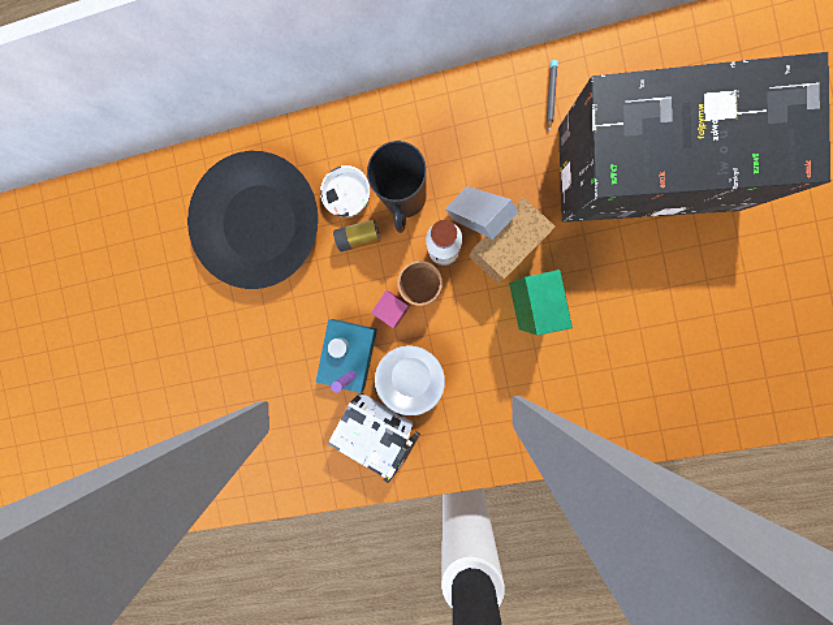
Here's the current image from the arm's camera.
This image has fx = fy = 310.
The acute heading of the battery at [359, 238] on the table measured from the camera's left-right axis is 13°.
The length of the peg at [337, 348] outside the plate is 0.014 m.
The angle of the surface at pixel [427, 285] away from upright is 90°.
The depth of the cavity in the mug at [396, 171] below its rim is 0.083 m.
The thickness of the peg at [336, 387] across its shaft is 0.013 m.
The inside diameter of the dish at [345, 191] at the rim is 0.069 m.
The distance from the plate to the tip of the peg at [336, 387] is 0.065 m.
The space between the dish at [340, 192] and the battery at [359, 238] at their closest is 0.016 m.
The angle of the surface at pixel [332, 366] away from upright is 90°.
